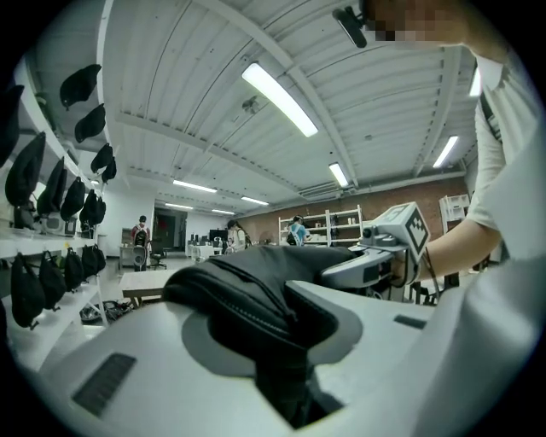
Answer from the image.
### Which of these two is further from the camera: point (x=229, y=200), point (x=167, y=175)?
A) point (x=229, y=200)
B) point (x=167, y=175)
A

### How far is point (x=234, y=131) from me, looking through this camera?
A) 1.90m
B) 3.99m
A

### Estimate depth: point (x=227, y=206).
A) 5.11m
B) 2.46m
A

